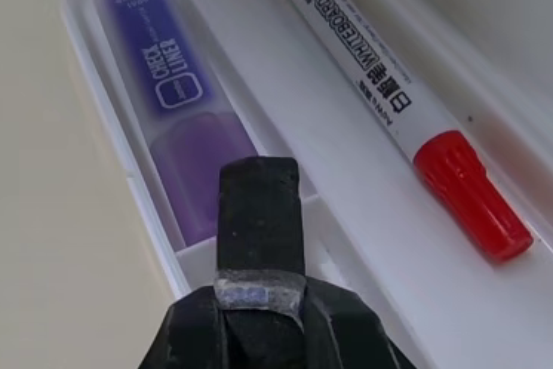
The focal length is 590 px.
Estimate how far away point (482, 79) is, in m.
0.155
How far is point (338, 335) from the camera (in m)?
0.077
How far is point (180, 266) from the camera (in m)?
0.139
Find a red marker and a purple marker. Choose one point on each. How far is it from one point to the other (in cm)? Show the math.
Red marker: pixel (421, 128), depth ≈ 14.6 cm
Purple marker: pixel (194, 132), depth ≈ 15.2 cm
Difference in the image plane ≈ 5.7 cm
Depth difference = 15.2 - 14.6 = 0.6 cm
Straight-line distance = sqrt(difference in the image plane^2 + depth difference^2) = sqrt(5.7^2 + 0.6^2) = 5.7 cm
